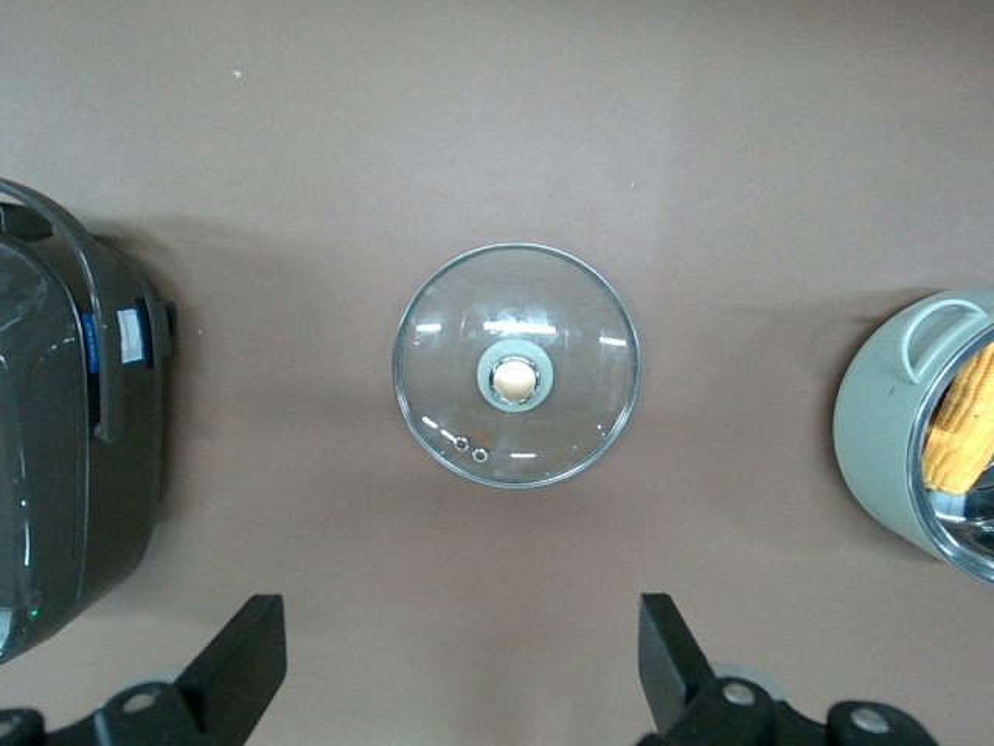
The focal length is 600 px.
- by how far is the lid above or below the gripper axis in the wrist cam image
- 1.6 inches up
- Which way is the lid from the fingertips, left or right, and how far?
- 0.9 inches right
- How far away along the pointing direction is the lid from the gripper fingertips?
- 14.7 inches
